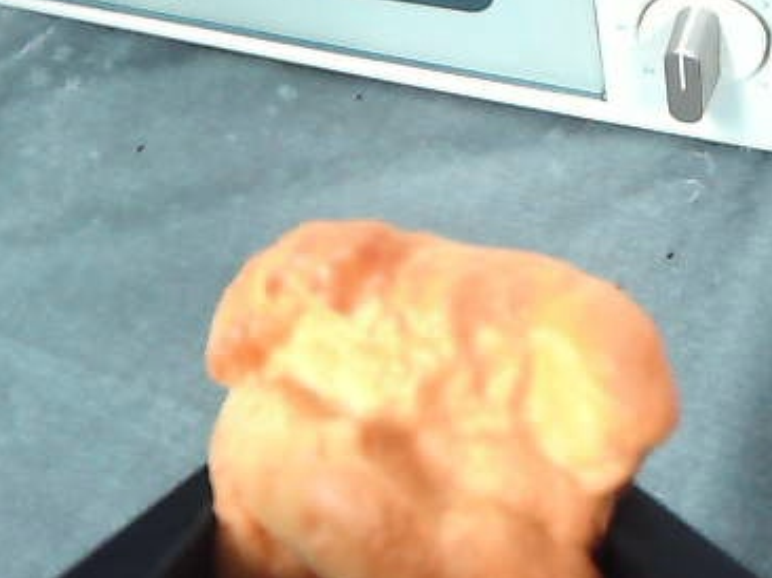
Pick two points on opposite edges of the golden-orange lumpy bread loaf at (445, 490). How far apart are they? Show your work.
True span ≈ 4.2 cm
Edges: (212, 444), (605, 522)
Span in the image = √((605 - 212)² + (522 - 444)²) = 401 px
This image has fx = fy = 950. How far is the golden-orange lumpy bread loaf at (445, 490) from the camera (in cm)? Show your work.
Depth = focal length × true span / span in the image = 950 × 4.2 / 401 = 10.0 cm
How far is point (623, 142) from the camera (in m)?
0.354
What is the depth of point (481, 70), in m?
0.340
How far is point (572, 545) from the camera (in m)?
0.095
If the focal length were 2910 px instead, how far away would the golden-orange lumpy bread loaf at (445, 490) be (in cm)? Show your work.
Depth = focal length × true span / span in the image = 2910 × 4.2 / 401 = 30.5 cm
